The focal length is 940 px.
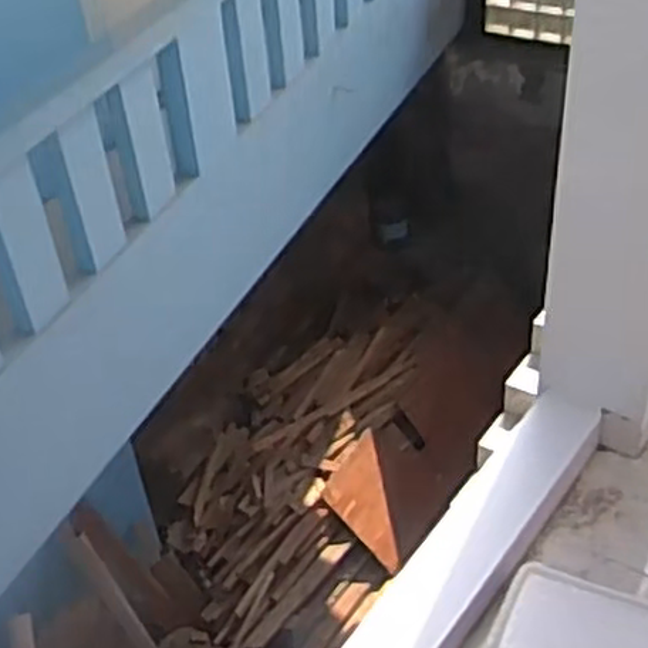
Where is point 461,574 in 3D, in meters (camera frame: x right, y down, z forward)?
(0.253, 0.464, 1.710)

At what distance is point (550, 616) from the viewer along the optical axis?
5.429ft

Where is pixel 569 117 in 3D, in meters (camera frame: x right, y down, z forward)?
(0.432, -0.361, 1.707)

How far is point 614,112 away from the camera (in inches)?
64.37

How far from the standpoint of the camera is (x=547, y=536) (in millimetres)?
1858

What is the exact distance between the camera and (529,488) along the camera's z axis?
1856 millimetres

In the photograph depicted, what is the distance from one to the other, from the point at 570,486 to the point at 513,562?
27.0 cm

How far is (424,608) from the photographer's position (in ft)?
5.491

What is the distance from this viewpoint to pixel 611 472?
1.981m

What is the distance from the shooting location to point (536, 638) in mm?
1635

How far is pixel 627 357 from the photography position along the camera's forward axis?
186.8cm

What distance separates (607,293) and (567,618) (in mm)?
617

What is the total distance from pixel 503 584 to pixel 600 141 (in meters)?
0.807

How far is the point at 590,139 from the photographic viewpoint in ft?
5.547

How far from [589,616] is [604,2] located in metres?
1.027

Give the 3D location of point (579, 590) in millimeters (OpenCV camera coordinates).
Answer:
(458, 479, 1665)
